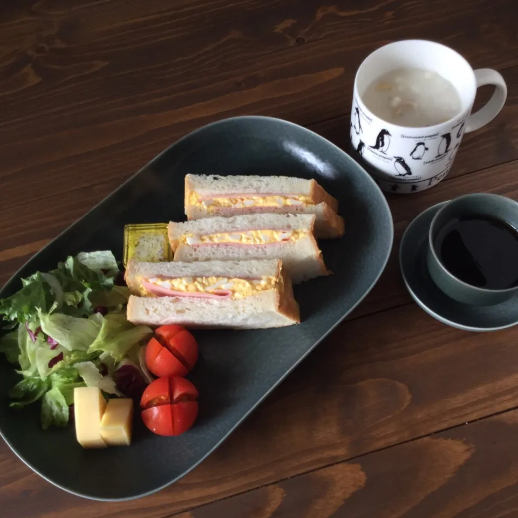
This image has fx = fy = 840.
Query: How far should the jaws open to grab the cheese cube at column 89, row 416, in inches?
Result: 0.7
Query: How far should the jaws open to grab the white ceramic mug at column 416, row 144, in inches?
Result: 3.2
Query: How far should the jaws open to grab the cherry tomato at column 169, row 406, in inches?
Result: 1.4
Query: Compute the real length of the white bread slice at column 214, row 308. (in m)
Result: 0.106
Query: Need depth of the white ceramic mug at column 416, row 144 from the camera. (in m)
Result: 0.533
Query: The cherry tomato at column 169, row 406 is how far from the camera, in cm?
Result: 51.0
